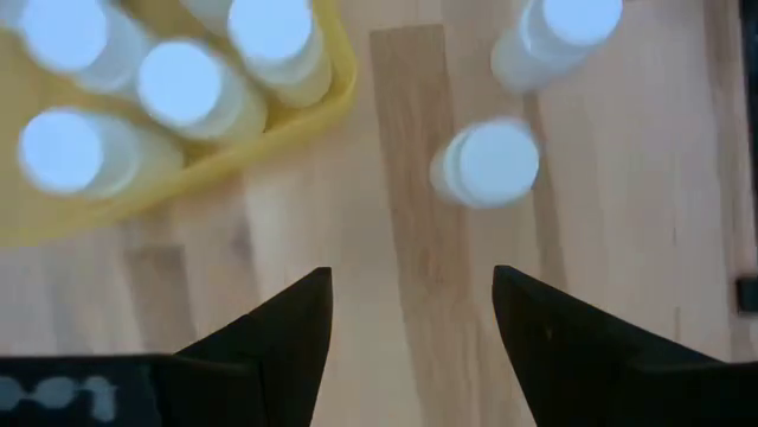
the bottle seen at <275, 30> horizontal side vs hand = left
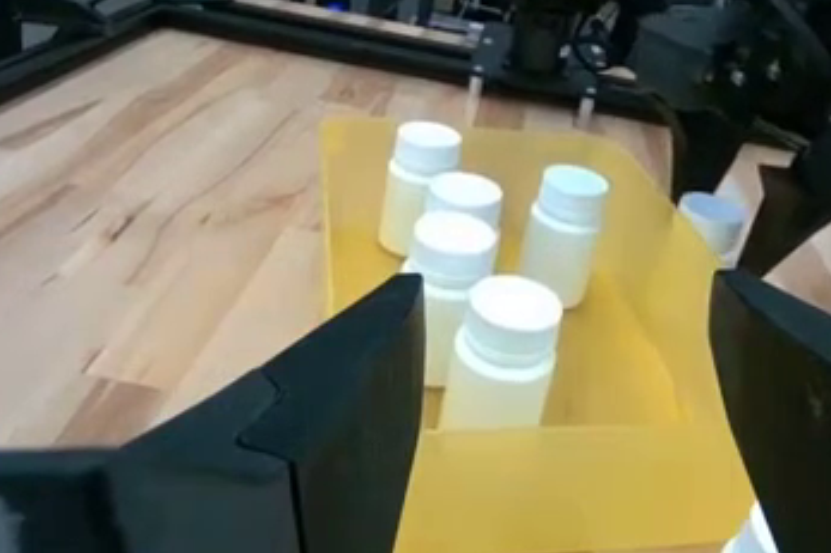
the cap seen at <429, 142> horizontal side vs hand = left
